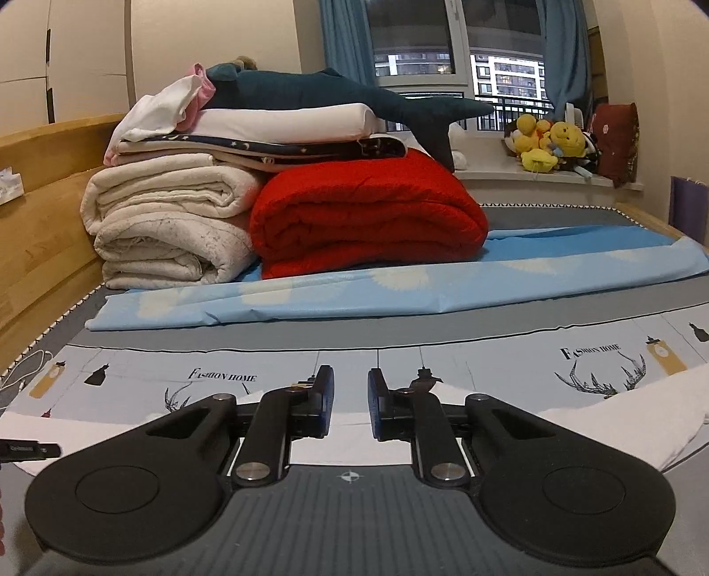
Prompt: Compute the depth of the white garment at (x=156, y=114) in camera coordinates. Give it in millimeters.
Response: It's roughly 707 mm from the lens.

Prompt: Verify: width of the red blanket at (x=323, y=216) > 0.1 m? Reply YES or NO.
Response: YES.

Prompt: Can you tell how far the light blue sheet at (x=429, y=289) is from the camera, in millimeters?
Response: I'd say 654 mm.

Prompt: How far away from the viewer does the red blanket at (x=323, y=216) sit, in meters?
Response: 0.719 m.

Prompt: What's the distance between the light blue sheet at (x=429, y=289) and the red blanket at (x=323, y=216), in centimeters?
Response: I get 27.9 cm.

